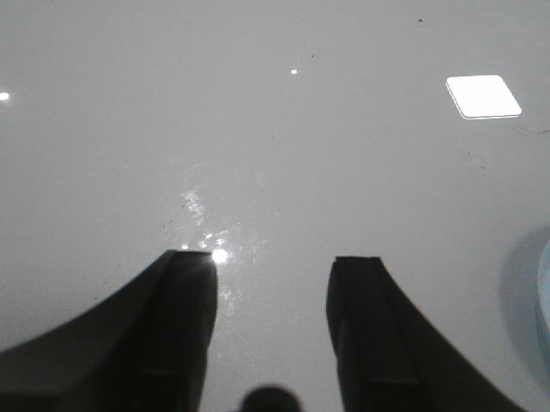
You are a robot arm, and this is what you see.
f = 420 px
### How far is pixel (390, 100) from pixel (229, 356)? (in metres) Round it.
Pixel (390, 100) and pixel (229, 356) are 0.31 metres apart.

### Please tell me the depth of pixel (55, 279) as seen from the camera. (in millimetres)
The depth of pixel (55, 279) is 324 millimetres.

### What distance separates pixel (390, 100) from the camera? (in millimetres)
Looking through the camera, pixel (390, 100) is about 460 millimetres away.

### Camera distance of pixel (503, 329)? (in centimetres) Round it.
The camera sees pixel (503, 329) at a depth of 30 centimetres.

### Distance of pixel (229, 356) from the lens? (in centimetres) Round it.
The depth of pixel (229, 356) is 29 centimetres.

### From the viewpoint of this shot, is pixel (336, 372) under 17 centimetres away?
No

